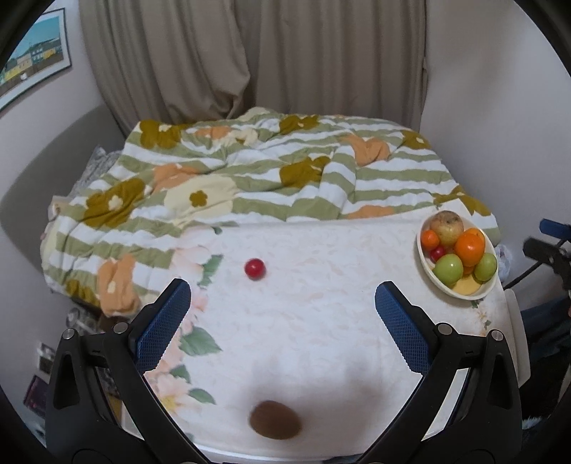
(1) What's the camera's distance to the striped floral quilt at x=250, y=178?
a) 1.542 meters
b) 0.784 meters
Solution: b
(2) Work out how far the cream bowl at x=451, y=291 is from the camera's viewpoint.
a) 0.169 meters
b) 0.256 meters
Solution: b
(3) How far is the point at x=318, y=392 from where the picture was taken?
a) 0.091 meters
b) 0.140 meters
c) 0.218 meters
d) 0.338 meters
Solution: c
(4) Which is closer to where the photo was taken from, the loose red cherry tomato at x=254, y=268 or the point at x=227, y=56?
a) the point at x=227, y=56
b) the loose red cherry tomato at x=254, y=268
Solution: b
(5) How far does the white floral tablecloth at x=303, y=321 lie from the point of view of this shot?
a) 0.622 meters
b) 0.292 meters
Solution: b
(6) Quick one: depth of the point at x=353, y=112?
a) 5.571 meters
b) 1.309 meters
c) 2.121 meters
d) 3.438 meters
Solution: b
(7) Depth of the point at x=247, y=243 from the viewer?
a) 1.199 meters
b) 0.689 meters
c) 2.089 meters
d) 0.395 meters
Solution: d
